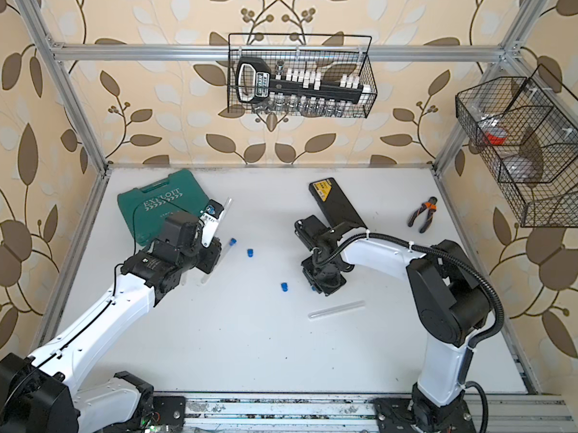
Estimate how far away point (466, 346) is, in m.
0.54
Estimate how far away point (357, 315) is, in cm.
90.2
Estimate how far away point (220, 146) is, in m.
1.21
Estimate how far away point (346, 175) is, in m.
1.22
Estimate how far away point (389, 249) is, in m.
0.59
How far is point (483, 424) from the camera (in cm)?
70.5
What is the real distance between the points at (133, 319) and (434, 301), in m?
0.44
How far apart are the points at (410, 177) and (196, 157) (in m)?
0.73
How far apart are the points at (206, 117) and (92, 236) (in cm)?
50.1
